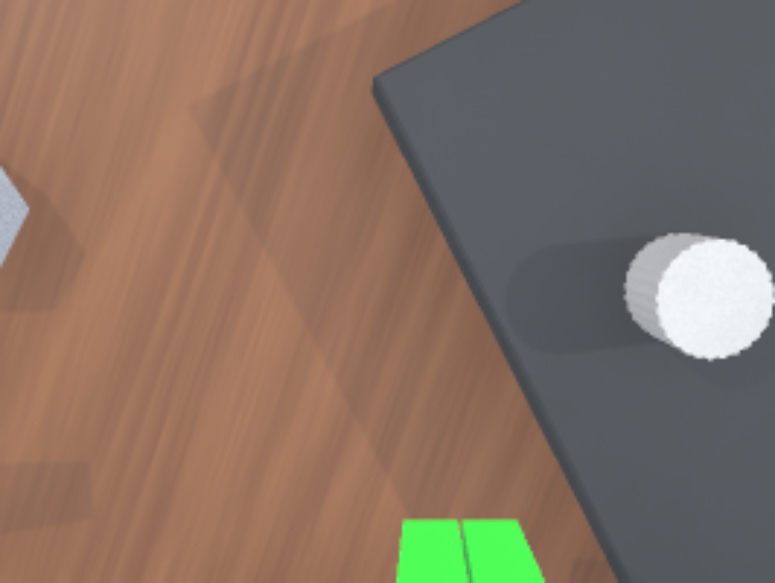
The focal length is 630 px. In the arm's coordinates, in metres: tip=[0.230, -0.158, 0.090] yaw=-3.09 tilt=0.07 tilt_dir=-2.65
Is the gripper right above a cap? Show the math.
Cap: at (700, 292)
Going straight down, the gripper lands at: (428, 440)
Offset right in the picture ≈ 0.045 m
Offset up in the picture ≈ 0.042 m
Picture right, in the arm's axes = (cos(yaw), sin(yaw)) = (cos(-3.09), sin(-3.09)) = (-0.999, -0.052)
Picture up, in the arm's axes = (-sin(yaw), cos(yaw)) = (0.052, -0.999)
Move = offset right × picture right + offset up × picture up = 0.045 × (-0.999, -0.052) + 0.042 × (0.052, -0.999) = (-0.043, -0.044) m
Goal = tip + move = (0.230, -0.158) + (-0.043, -0.044) = (0.187, -0.202) m
Length of the move = √((-0.043)² + (-0.044)²) = 0.062 m
Lined up (within 0.02 m)? 0.062 ≥ 0.02, so no
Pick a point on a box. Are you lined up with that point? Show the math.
Box: at (770, 158)
Going straight down, the gripper lands at: (428, 440)
Offset right in the picture ≈ 0.066 m
Offset up in the picture ≈ 0.066 m
Picture right, in the arm's axes = (cos(yaw), sin(yaw)) = (cos(-3.09), sin(-3.09)) = (-0.999, -0.052)
Picture up, in the arm's axes = (-sin(yaw), cos(yaw)) = (0.052, -0.999)
Move = offset right × picture right + offset up × picture up = 0.066 × (-0.999, -0.052) + 0.066 × (0.052, -0.999) = (-0.063, -0.069) m
Goal = tip + move = (0.230, -0.158) + (-0.063, -0.069) = (0.167, -0.227) m
Length of the move = √((-0.063)² + (-0.069)²) = 0.093 m
Lined up (within 0.02 m)? 0.093 ≥ 0.02, so no
